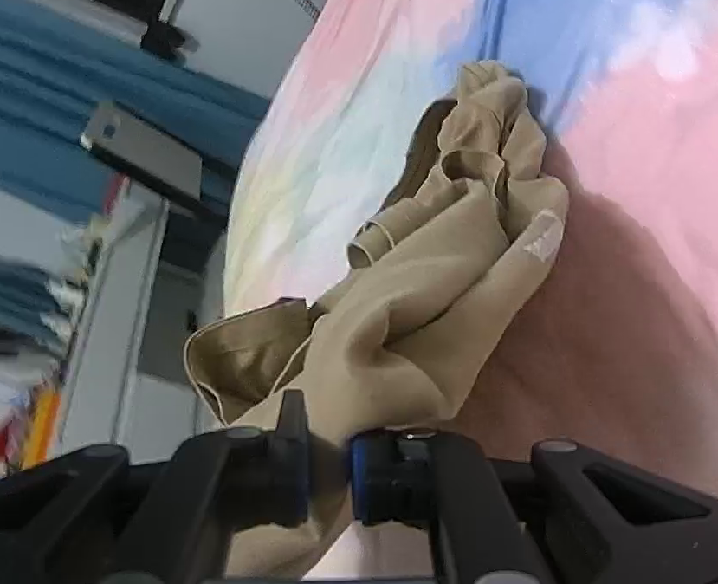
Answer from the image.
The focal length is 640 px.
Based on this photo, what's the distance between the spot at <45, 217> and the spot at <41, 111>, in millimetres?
395 millimetres.

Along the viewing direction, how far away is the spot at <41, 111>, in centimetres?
187.7 centimetres.

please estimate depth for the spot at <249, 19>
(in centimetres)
182.0 centimetres.

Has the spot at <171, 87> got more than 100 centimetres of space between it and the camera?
Yes.

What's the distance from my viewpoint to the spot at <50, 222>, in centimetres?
209.4 centimetres.

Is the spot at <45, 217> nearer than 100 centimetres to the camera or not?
No.

